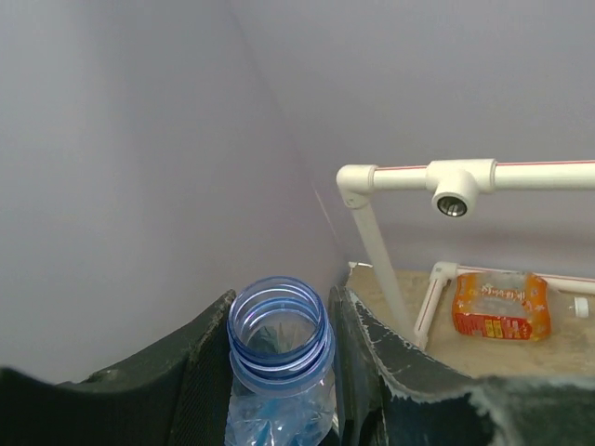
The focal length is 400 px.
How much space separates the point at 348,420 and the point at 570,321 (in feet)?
2.215

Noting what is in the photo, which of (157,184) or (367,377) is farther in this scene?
(157,184)

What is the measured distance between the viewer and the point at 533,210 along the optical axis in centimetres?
60.9

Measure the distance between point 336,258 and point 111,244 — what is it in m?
0.511

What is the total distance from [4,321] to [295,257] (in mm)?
468

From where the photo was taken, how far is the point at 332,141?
70.8 cm

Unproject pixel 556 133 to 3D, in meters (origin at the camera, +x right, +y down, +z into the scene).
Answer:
(0.341, -0.118, 0.511)

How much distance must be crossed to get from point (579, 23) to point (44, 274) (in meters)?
0.641

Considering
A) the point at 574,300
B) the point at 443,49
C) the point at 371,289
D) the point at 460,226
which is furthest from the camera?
the point at 371,289

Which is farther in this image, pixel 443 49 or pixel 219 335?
pixel 443 49

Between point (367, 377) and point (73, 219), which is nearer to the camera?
point (367, 377)

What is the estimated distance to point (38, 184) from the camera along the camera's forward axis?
428mm

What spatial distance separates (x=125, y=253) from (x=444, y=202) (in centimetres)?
38.3

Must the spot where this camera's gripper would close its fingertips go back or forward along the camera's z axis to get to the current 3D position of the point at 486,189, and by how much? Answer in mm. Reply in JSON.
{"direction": "forward", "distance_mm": 216}

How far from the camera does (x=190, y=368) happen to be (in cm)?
7.6

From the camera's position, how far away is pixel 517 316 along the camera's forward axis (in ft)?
1.939

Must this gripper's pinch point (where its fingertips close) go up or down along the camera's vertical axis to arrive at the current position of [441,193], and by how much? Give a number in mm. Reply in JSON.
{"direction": "up", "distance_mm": 52}

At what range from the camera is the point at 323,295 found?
2.809 ft

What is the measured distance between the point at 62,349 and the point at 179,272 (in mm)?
168

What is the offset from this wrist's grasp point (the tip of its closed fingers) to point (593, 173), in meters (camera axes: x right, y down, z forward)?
(0.242, -0.065, 0.165)

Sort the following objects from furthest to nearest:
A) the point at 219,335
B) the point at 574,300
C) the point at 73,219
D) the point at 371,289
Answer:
the point at 371,289, the point at 574,300, the point at 73,219, the point at 219,335

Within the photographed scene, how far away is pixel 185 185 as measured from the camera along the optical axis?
1.876 feet

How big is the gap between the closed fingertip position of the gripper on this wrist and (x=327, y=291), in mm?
736

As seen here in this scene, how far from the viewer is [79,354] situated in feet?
1.544

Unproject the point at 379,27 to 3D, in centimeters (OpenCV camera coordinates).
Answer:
(11.1, -26.2, 53.3)

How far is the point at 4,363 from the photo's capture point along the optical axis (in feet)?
1.350

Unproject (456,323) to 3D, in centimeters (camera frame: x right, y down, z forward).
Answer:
(26.4, 16.7, 65.2)
